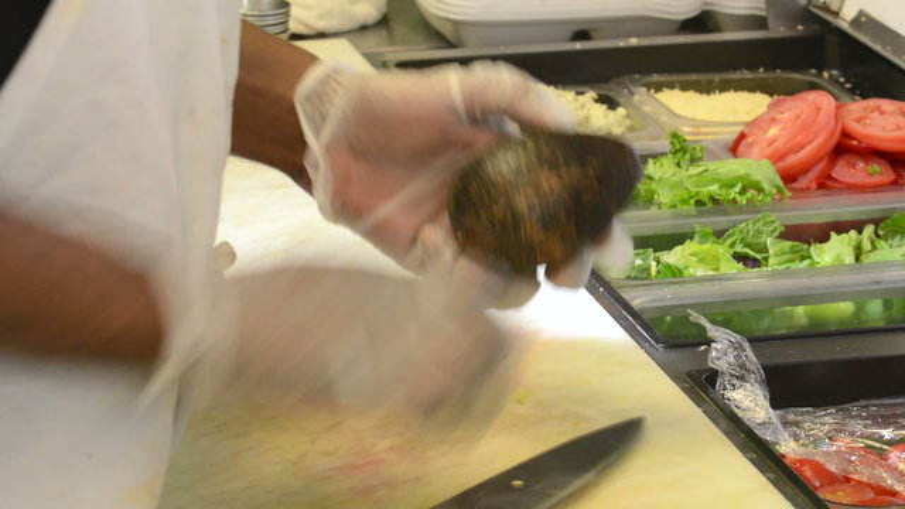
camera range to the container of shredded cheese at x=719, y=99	151 centimetres
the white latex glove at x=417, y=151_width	10 centimetres
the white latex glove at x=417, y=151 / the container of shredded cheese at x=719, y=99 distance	58 centimetres
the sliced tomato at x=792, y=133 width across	8 centimetres
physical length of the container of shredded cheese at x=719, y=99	17 centimetres
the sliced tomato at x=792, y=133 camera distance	134 centimetres
